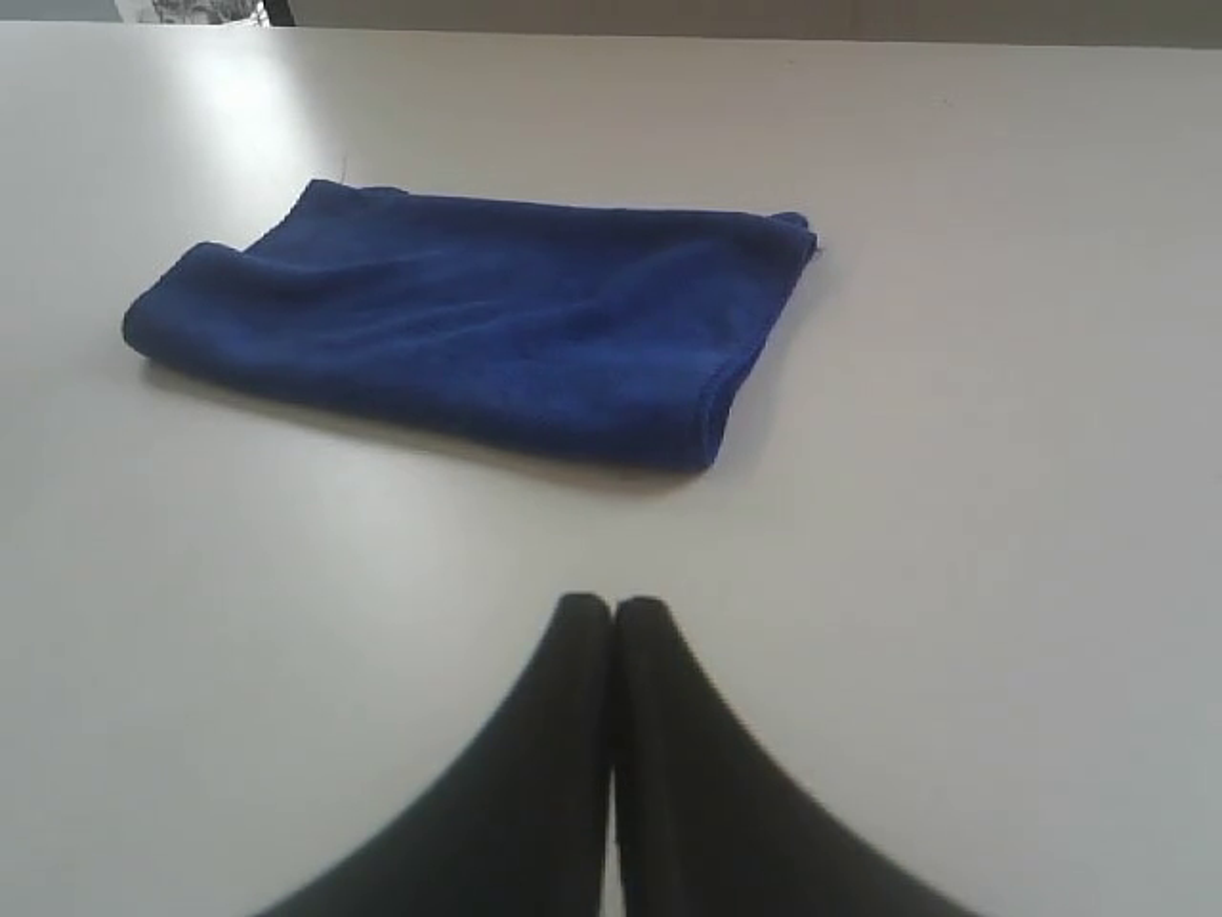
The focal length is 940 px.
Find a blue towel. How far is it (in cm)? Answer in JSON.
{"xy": [478, 325], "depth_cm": 41.9}
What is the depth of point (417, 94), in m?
0.697
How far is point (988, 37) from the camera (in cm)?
66.5
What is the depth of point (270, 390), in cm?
42.1
